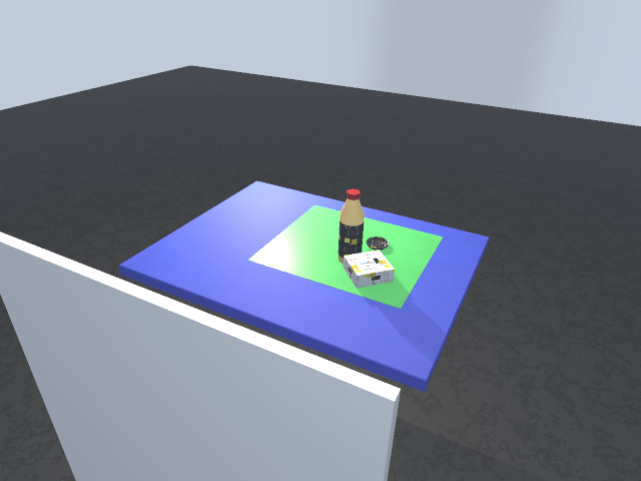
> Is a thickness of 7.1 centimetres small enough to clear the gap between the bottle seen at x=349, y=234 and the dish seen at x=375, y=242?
No
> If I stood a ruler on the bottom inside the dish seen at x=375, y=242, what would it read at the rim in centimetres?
Approx. 0.8 centimetres
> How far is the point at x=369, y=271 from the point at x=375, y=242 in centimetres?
Approx. 18.2 centimetres
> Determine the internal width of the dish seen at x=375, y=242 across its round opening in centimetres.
Approx. 4.9 centimetres
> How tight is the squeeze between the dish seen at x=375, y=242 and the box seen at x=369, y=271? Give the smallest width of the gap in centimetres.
Approx. 4.4 centimetres
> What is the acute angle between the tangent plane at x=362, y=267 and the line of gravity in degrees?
Approx. 90°
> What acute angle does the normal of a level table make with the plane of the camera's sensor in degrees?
Approx. 31°
